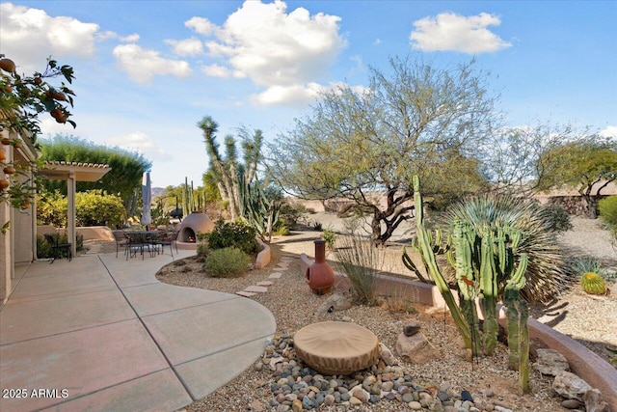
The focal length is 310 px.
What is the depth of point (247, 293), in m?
5.01
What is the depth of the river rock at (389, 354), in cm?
276.6
